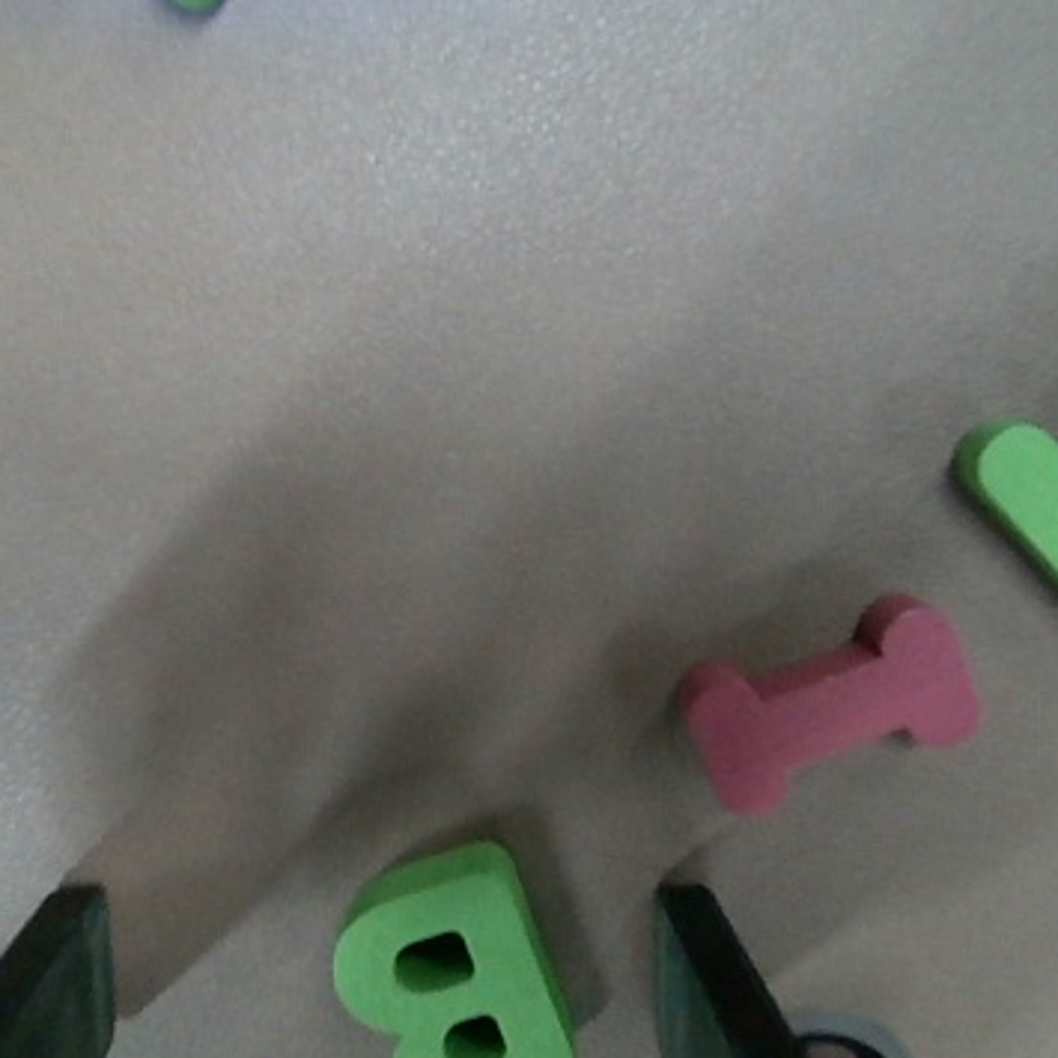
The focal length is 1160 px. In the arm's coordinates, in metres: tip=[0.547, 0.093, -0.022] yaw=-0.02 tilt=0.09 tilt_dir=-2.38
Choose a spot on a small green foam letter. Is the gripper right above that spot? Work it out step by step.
Small green foam letter: pixel (442, 964)
Where the gripper would land: (382, 925)
Error right in the image ≈ 0.010 m
Error up in the image ≈ 0.005 m (as if seen from straight overhead; perspective puts the point's pixel below the landing spot)
Image right, in the arm's axes = (cos(yaw), sin(yaw)) = (cos(-0.02), sin(-0.02)) = (1.000, -0.020)
Image up, in the arm's axes = (-sin(yaw), cos(yaw)) = (0.020, 1.000)
Move = error right × image right + error up × image up = 0.010 × (1.000, -0.020) + 0.005 × (0.020, 1.000) = (0.010, 0.005) m
New position = tip + move = (0.547, 0.093) + (0.010, 0.005) = (0.557, 0.098) m
Length of the move = √(0.010² + 0.005²) = 0.011 m
Lined up (within 0.02 m)? 0.011 < 0.02, so yes
